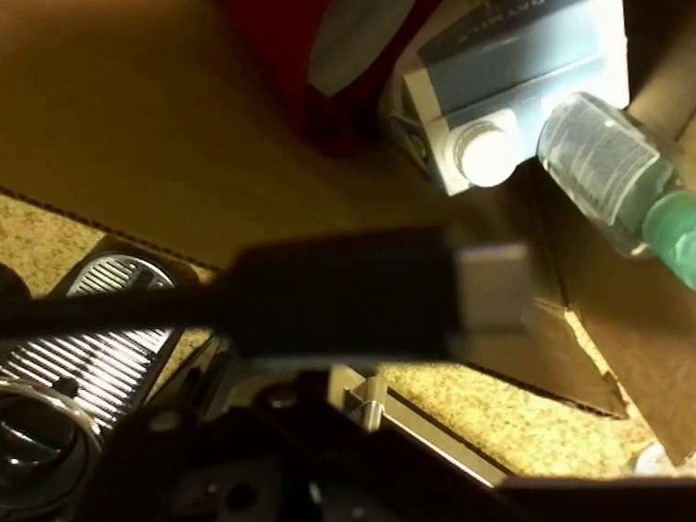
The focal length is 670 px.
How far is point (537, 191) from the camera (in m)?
0.36
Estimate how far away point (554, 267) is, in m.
0.31
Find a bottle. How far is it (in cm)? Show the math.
Position in the image: (599, 154)
Edge pixels: (604, 235), (674, 168)
Apparent size = sqrt((674 - 604)**2 + (235 - 168)**2) = 97 px
Actual size ~ 3.2 cm
Depth = focal length * actual size / apparent size = 670 * 3.2 / 97 = 22.1 cm
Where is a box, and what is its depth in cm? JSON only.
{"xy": [33, 60], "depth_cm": 26.4}
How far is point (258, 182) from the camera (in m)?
0.27
